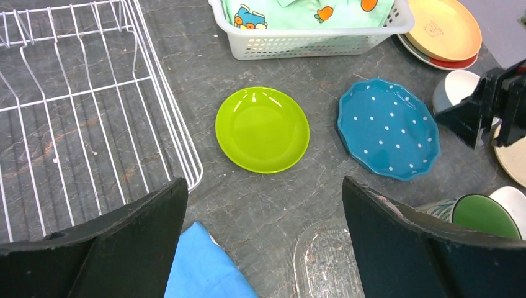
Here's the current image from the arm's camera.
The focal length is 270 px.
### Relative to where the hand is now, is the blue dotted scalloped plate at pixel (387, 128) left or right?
The answer is right.

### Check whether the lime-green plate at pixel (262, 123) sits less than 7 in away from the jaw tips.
no

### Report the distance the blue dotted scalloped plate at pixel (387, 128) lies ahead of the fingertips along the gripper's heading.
Looks like 0.254 m.

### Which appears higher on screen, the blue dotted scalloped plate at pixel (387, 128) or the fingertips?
The blue dotted scalloped plate at pixel (387, 128) is higher in the image.

